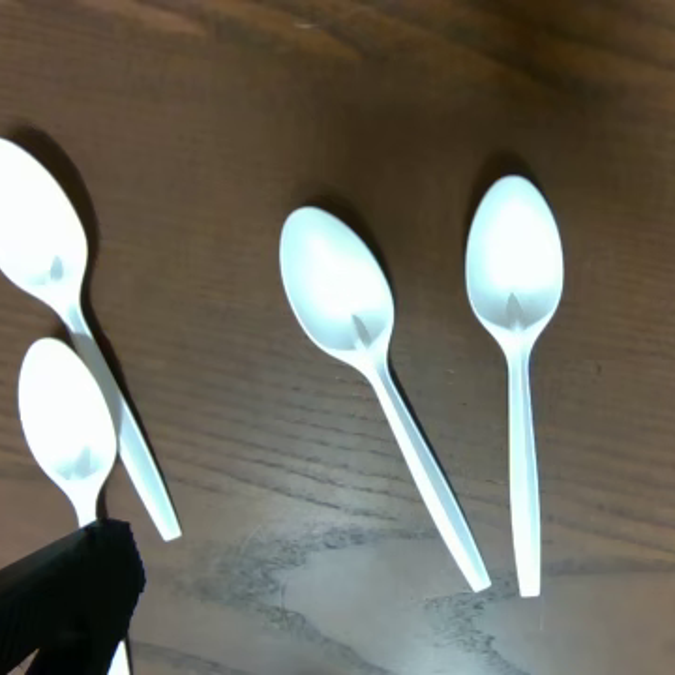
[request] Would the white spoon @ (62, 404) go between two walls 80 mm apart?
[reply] Yes
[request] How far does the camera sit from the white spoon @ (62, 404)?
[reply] About 0.24 m
